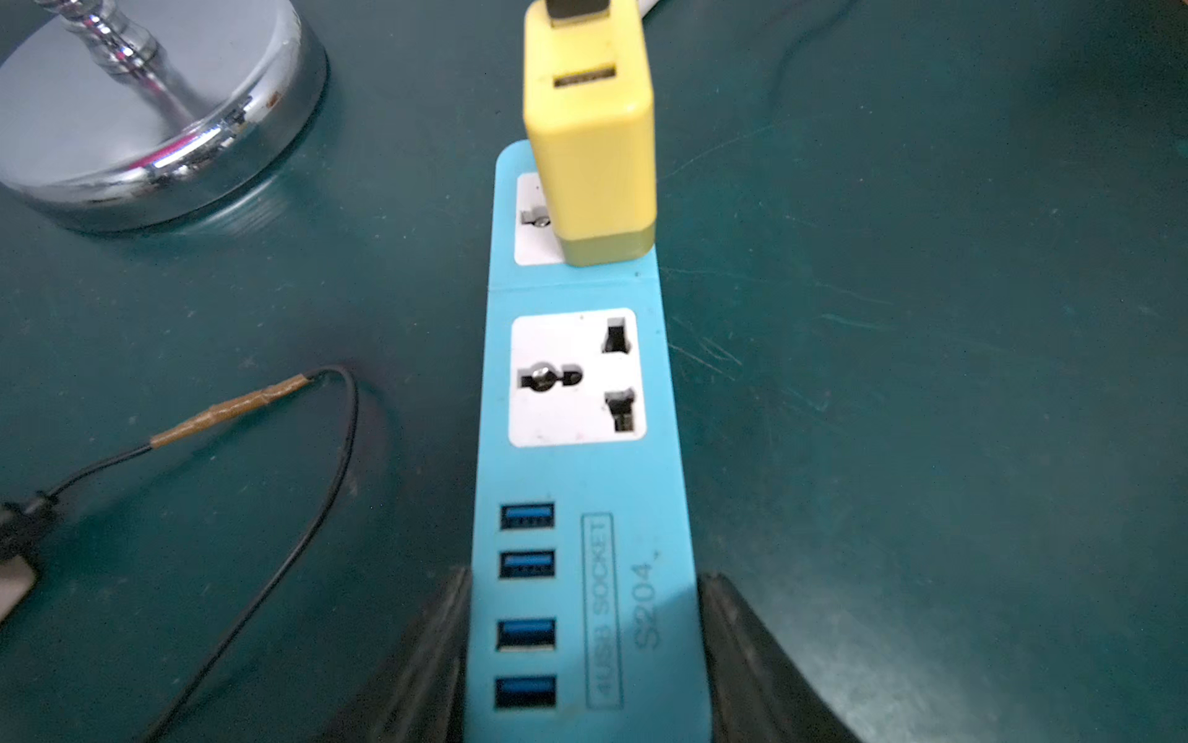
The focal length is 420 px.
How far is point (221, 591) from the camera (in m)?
0.119
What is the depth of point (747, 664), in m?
0.071
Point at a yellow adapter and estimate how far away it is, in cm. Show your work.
Pixel: (589, 168)
Opposite edges: (527, 134), (654, 130)
Apparent size = √((654 - 527)² + (134 - 130)²) = 127 px
Real size ≈ 2.4 cm
Distance = focal length × real size / apparent size = 420 × 2.4 / 127 = 7.9 cm
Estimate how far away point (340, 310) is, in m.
0.152
